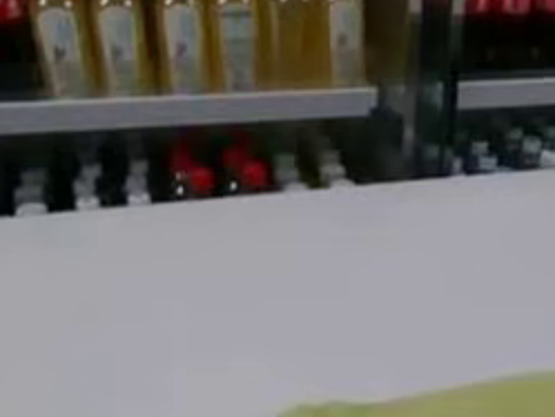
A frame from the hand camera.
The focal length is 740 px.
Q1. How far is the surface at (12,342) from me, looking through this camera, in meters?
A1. 0.385

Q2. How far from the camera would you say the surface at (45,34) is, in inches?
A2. 38.5

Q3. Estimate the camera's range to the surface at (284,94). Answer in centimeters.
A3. 102.5

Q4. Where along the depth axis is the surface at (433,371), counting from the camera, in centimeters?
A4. 34.8

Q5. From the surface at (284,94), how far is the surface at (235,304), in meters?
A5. 0.650

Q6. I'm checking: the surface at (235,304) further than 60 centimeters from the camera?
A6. no

